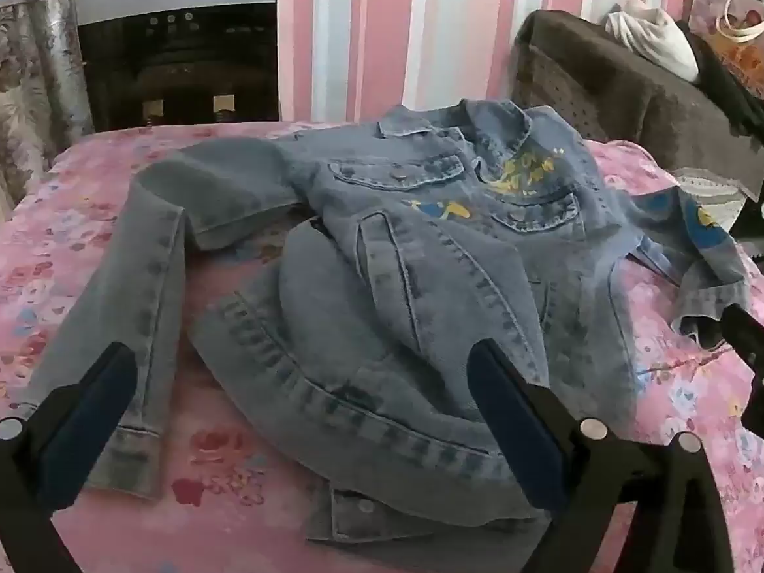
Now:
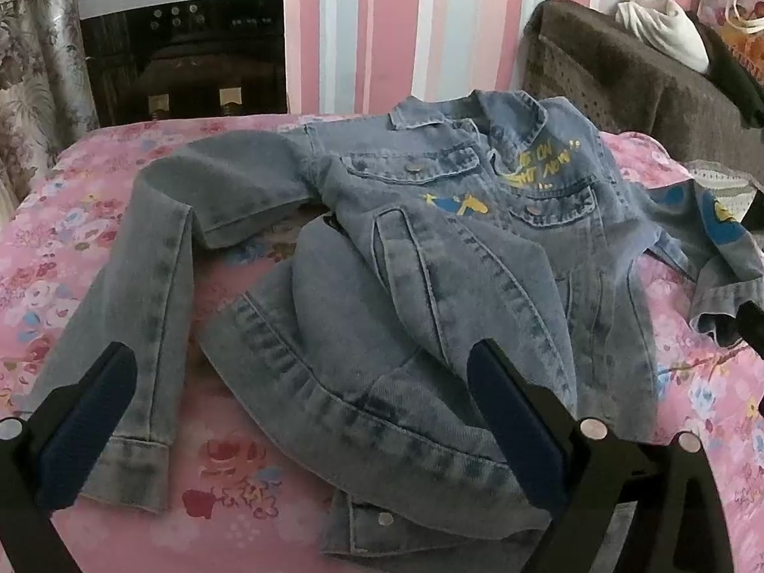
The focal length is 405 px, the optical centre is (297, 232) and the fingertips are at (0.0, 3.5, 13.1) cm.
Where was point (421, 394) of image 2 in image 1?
[398, 384]
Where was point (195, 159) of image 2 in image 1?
[187, 164]
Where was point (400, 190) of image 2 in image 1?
[385, 195]
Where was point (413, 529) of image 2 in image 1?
[393, 516]
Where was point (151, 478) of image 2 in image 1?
[142, 465]
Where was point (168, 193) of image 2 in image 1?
[161, 195]
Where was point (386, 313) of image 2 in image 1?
[366, 310]
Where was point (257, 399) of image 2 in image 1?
[244, 391]
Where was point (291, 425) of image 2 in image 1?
[276, 414]
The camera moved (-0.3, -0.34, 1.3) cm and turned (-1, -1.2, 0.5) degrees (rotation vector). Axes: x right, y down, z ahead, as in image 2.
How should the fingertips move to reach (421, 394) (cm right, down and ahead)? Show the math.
In image 1: (398, 384)
Lens distortion: too large to triangulate
Depth: about 15.2 cm
Right of the camera: about 5.1 cm
Down from the camera: about 6.7 cm
Offset = (right, down, depth) - fingertips = (5.1, 6.7, 15.2) - (0.0, 3.5, 13.1) = (5.1, 3.2, 2.1) cm
Between the fingers? no
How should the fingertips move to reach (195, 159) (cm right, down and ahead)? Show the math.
In image 1: (187, 164)
Lens distortion: small
Corrected for the turn = (187, 164) rotated by (1, 1.2, -0.5) degrees = (195, 158)
Disparity in y = 158 - 159 = -1 px, too small to triangulate
Depth: about 31.2 cm
Right of the camera: about -8.1 cm
Down from the camera: about -5.8 cm
Offset = (right, down, depth) - fingertips = (-8.1, -5.8, 31.2) - (0.0, 3.5, 13.1) = (-8.1, -9.3, 18.1) cm
Between the fingers? no
